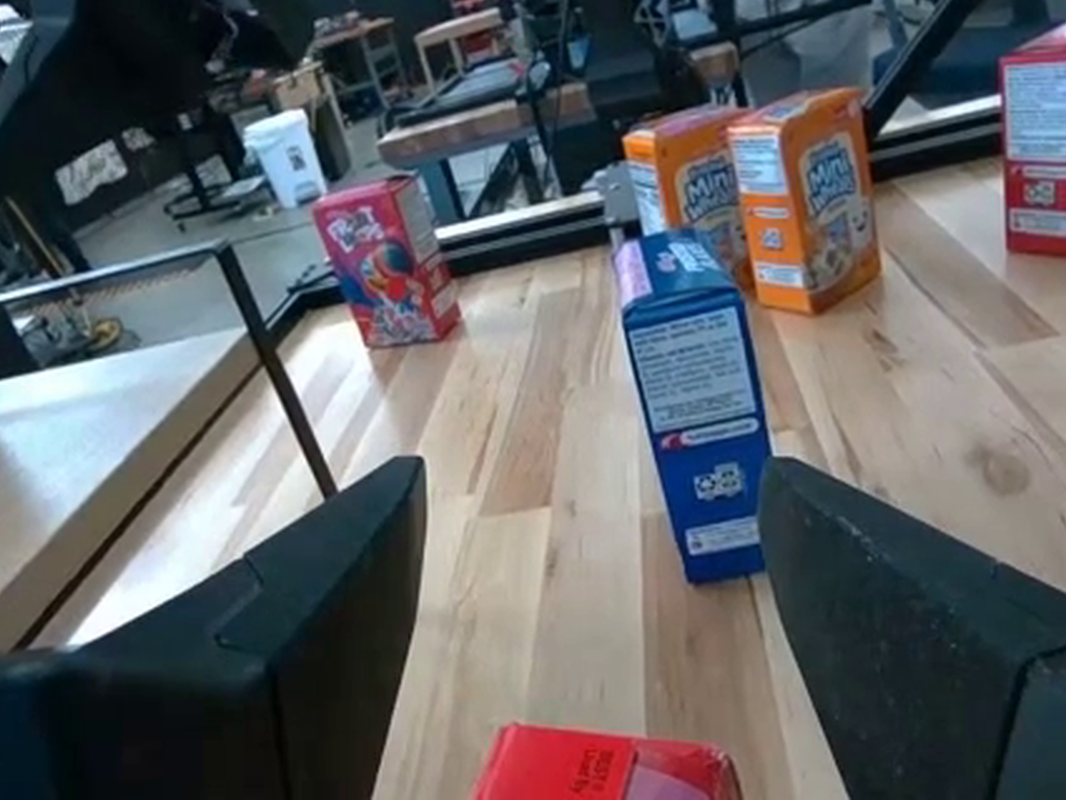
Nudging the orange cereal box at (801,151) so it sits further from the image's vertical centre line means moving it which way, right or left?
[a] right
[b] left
a

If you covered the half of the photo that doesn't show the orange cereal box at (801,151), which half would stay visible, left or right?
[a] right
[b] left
a

